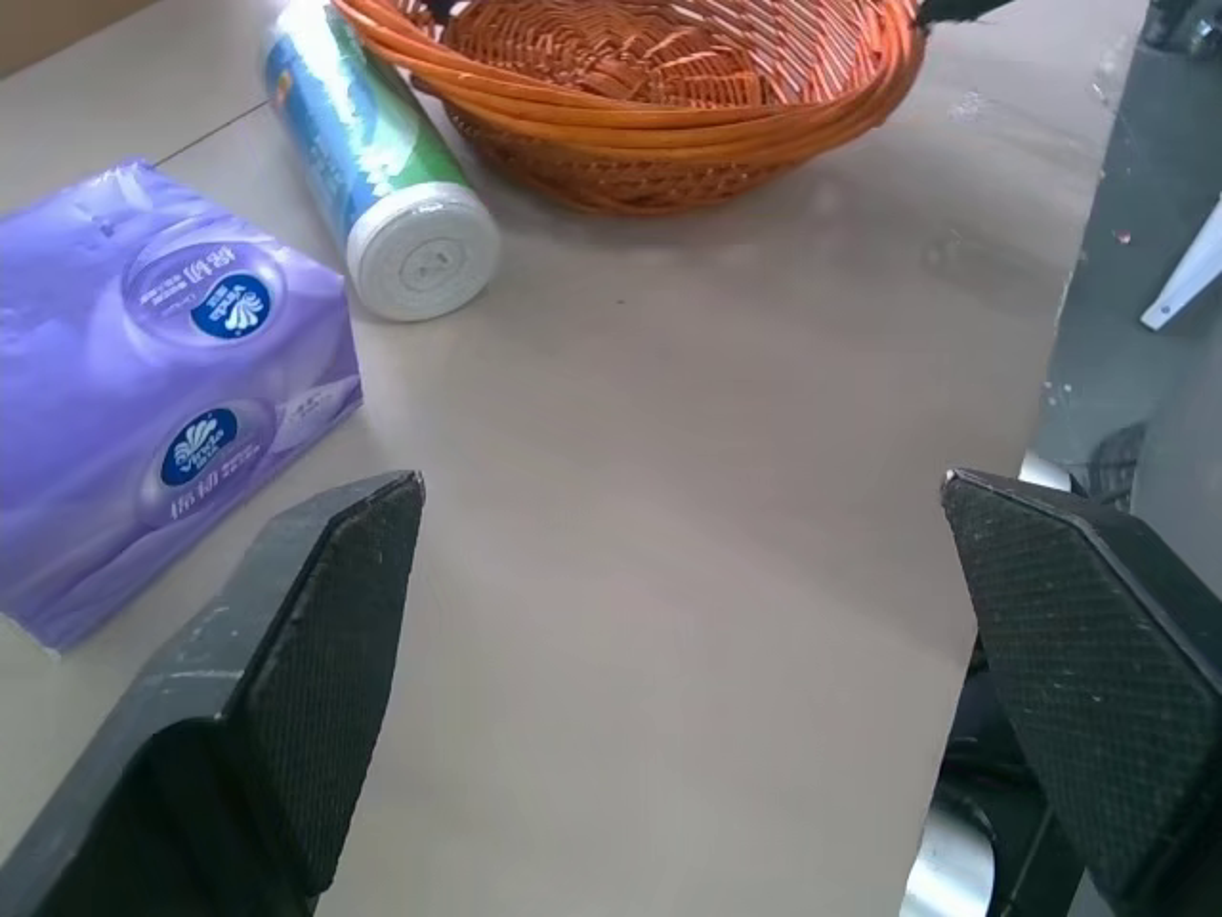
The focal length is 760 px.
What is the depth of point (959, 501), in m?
0.100
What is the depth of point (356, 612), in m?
0.077
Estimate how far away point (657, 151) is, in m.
0.280
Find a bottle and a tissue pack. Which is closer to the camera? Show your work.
Bottle: pixel (382, 165), depth ≈ 27.0 cm
Tissue pack: pixel (153, 383), depth ≈ 19.4 cm
Depths: 19.4 < 27.0
Answer: tissue pack
